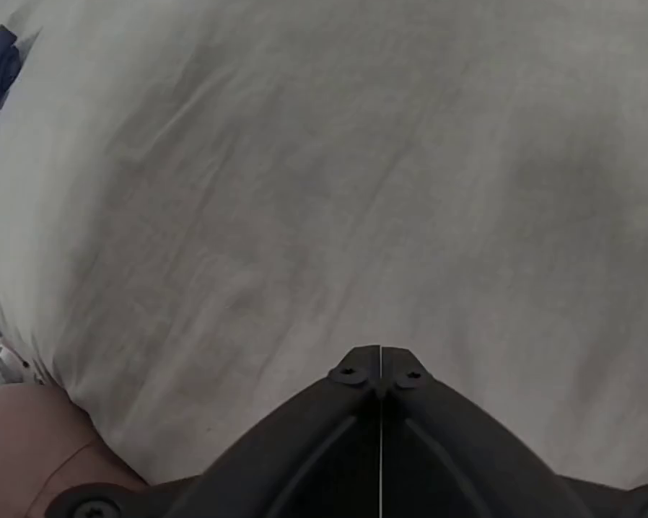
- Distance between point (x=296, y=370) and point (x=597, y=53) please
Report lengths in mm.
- 213 mm.
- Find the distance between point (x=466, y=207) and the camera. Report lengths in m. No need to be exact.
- 0.17 m.
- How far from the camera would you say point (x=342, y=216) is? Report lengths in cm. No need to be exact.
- 19 cm.
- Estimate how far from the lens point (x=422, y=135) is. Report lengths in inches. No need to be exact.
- 7 in.
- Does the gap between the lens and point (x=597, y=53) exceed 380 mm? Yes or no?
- No.
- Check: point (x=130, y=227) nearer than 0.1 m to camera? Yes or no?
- No.
